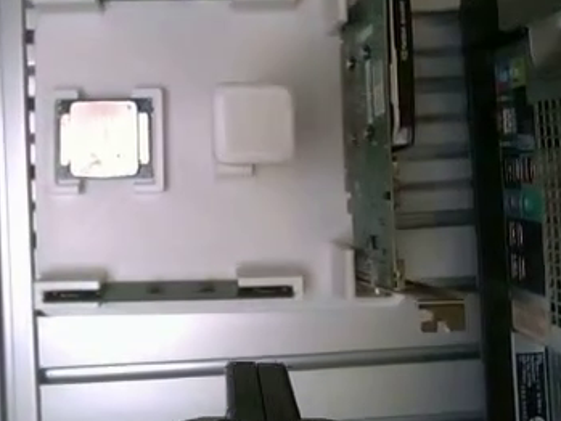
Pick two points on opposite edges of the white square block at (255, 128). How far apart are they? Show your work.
Actual span ≈ 2.8 cm
Opposite edges: (214, 128), (293, 128)
Span in pixels = 293 − 214 = 79 px
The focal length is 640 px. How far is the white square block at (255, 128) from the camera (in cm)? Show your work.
Depth = focal length × actual span ÷ span in pixels = 640 × 2.8 ÷ 79 = 22.7 cm
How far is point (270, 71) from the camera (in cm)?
36.6
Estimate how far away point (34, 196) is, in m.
0.367
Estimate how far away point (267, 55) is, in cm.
36.6
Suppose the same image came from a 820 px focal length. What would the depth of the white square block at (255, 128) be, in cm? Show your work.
Depth = focal length × actual span ÷ span in pixels = 820 × 2.8 ÷ 79 = 29.1 cm
